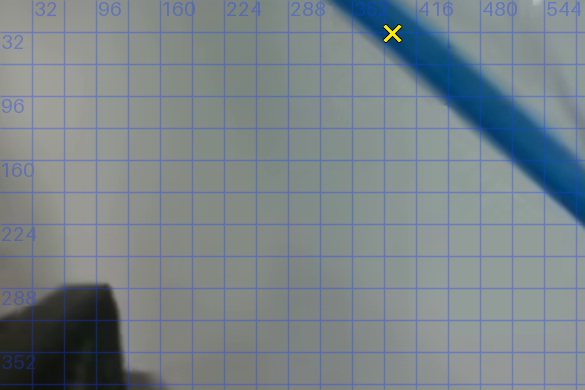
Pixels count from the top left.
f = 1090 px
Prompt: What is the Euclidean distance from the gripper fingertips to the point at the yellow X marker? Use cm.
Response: around 24cm

